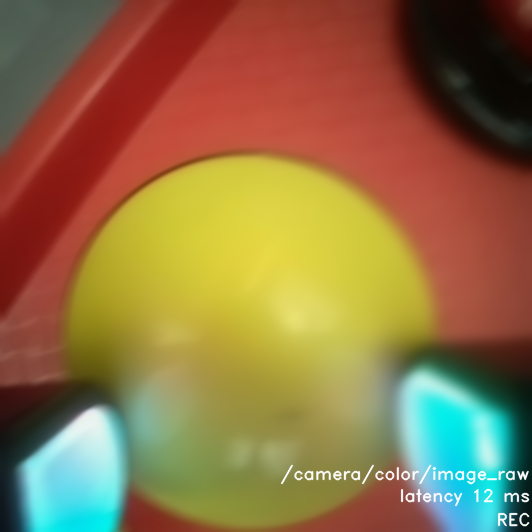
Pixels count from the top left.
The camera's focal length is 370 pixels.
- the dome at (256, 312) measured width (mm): 62
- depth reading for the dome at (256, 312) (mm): 63
